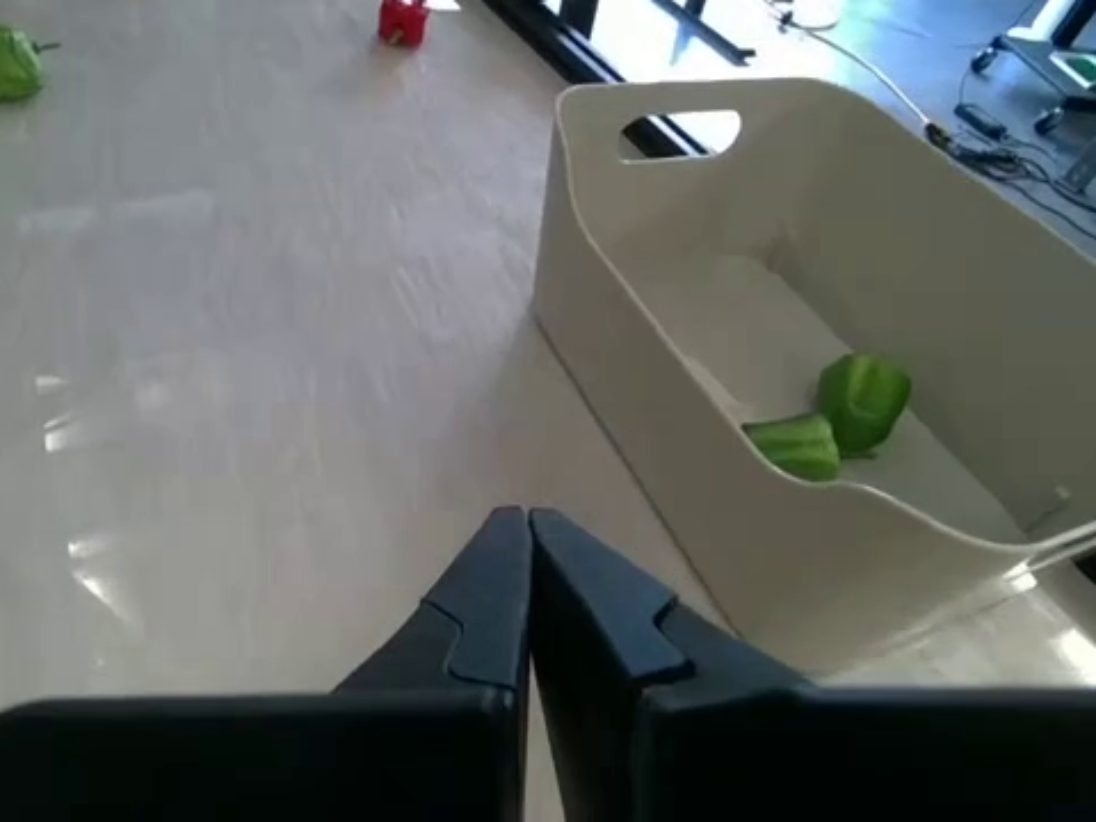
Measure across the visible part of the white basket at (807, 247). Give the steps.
Real span ≈ 15.3 cm
Opposite edges: (622, 451), (1013, 206)
Span in pixels = sqrt((1013 - 622)^2 + (451 - 206)^2) = 461 px
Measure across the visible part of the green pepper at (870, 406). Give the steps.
Real span ≈ 3.1 cm
Opposite edges: (845, 356), (886, 437)
Span in pixels = sqrt((886 - 845)^2 + (437 - 356)^2) = 91 px
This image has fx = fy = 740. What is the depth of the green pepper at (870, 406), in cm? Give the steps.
Depth = focal length * real span / span in pixels = 740 * 3.1 / 91 = 25.2 cm
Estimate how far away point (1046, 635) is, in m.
0.23
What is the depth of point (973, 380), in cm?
25.9
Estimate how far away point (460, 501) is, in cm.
23.2
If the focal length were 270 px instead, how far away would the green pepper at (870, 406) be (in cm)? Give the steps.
Depth = focal length * real span / span in pixels = 270 * 3.1 / 91 = 9.2 cm
